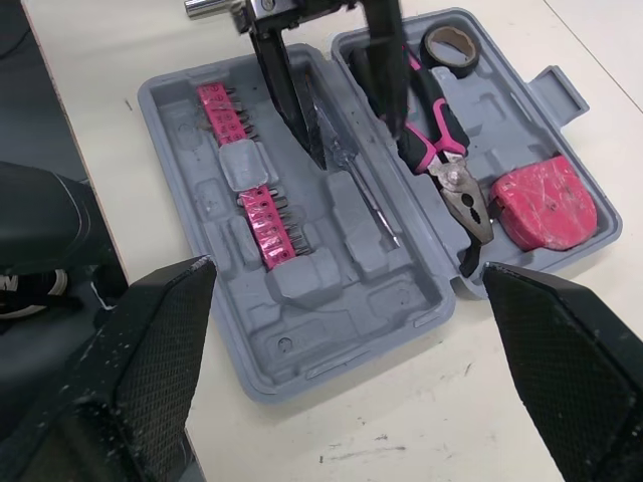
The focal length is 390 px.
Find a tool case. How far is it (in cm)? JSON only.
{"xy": [308, 318], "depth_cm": 20.7}
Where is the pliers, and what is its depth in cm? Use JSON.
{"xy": [436, 155], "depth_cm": 24.8}
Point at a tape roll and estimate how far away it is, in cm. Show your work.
Pixel: (449, 35)
Endpoints: (422, 41), (478, 60)
Span in the image = sqrt((478 - 422)**2 + (60 - 41)**2) = 59 px
Actual span ~ 4.2 cm
Distance from the camera = focal length * actual span / span in the image = 390 * 4.2 / 59 = 27.8 cm
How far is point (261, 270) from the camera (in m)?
0.21
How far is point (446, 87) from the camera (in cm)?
26.8
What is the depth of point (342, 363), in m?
0.19
